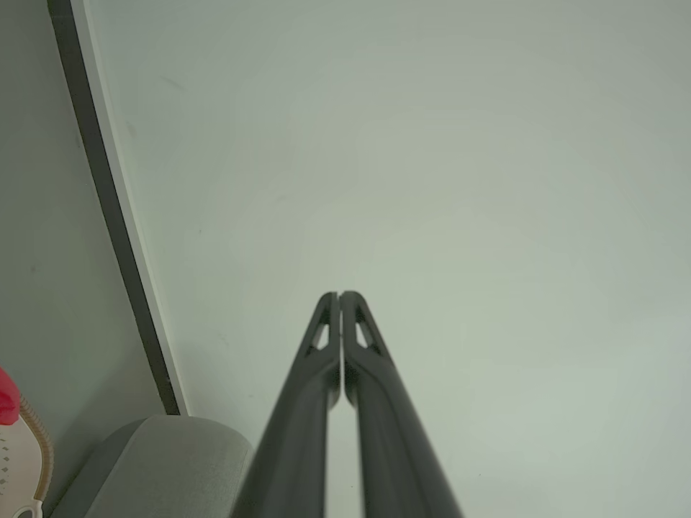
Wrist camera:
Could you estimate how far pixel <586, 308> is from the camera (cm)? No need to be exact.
80 cm
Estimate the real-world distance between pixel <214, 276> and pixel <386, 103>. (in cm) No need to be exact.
50 cm
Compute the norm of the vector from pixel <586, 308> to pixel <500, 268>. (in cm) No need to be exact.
23 cm
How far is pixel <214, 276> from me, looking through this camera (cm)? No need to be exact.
78 cm
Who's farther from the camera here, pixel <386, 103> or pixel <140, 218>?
Pixel <140, 218>
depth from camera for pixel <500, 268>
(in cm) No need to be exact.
76 cm
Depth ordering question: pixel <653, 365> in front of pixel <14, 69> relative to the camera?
No
